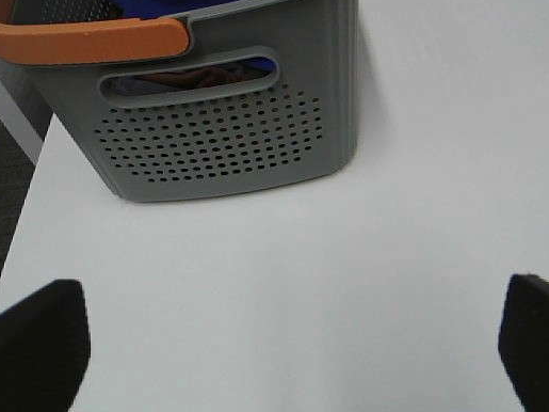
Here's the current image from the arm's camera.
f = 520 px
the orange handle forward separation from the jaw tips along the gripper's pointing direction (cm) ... 22.0
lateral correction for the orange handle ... left
